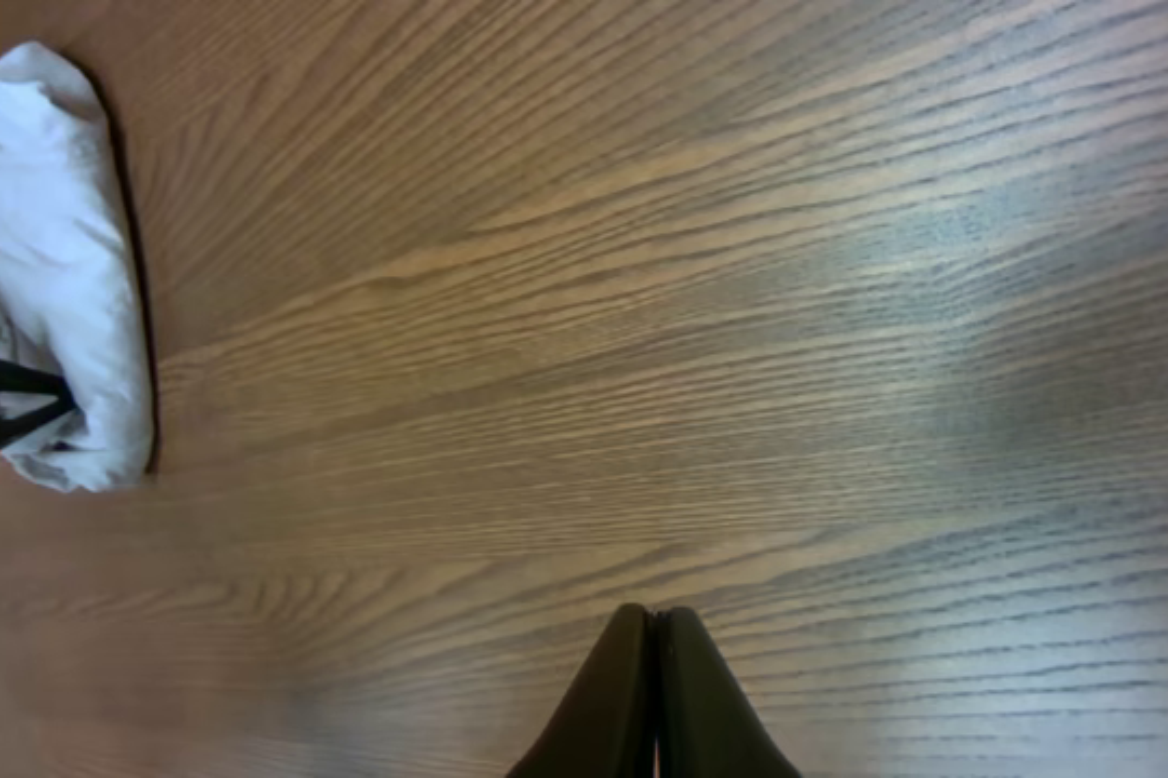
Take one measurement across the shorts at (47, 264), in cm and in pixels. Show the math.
Real size ≈ 29.3 cm
Opposite edges: (20, 45), (75, 489)
Size in the image = √((75 − 20)² + (489 − 45)²) = 447 px
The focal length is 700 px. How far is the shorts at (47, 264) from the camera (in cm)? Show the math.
Distance = focal length × real size ÷ size in the image = 700 × 29.3 ÷ 447 = 45.9 cm
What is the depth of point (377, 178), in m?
0.353
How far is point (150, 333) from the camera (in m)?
0.477
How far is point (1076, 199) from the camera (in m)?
0.221
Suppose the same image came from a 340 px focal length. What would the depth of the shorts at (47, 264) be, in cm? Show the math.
Distance = focal length × real size ÷ size in the image = 340 × 29.3 ÷ 447 = 22.3 cm
